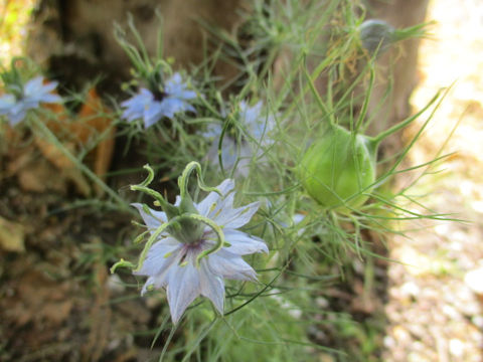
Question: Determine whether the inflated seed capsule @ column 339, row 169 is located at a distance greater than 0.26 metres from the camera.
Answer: no

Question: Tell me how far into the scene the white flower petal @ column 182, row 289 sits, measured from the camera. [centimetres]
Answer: about 15.2 centimetres

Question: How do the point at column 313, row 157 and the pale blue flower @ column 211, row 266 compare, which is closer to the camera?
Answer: the pale blue flower @ column 211, row 266

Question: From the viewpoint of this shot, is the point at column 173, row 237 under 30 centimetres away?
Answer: yes

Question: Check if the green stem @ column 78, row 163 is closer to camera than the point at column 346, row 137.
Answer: no

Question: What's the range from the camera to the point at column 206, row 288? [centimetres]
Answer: about 15.2 centimetres

